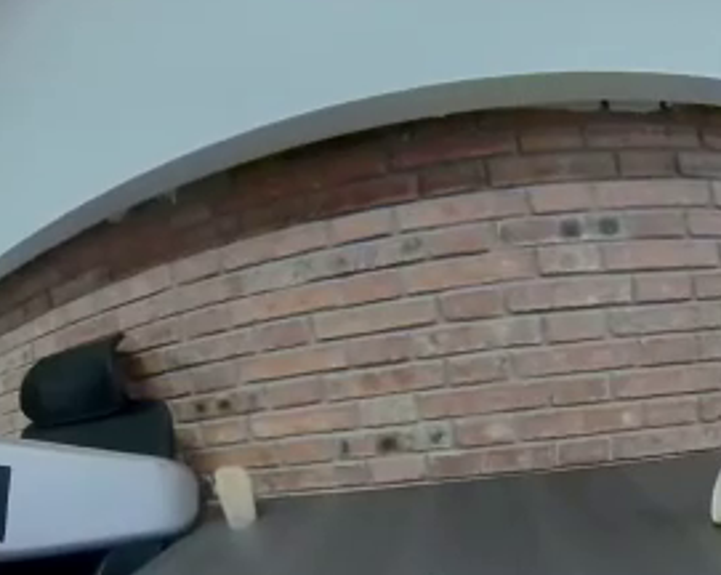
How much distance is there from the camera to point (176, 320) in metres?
0.850

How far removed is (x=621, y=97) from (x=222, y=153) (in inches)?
26.98

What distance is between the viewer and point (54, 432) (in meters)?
0.775

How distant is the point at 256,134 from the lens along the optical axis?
0.710 metres

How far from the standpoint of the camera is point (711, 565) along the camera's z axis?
25.4 centimetres

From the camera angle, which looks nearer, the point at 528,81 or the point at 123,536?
the point at 123,536

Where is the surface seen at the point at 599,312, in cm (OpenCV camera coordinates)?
(41.2, 2.3, 64.0)

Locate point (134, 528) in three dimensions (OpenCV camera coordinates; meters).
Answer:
(-0.066, 0.061, 0.094)

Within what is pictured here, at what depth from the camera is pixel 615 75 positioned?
0.574 metres

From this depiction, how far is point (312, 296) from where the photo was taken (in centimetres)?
77.4

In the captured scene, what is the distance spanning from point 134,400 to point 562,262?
2.795 ft

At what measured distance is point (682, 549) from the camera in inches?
11.70

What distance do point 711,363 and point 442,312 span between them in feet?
1.680

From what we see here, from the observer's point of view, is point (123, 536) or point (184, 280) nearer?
point (123, 536)

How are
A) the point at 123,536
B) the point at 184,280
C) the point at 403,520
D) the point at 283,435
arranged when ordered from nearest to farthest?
the point at 123,536, the point at 403,520, the point at 283,435, the point at 184,280

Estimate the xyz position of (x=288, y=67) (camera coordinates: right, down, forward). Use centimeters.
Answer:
(-12.3, -37.0, 69.4)

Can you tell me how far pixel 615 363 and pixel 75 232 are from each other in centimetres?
117.1

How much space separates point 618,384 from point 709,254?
0.303 metres

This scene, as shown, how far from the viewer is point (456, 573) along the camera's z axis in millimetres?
364

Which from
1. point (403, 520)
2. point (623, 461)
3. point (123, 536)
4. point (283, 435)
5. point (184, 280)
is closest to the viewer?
point (123, 536)

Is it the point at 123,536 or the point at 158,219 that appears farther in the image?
the point at 158,219

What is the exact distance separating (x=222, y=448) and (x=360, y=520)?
37.5cm

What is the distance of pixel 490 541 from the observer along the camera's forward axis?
42.0cm
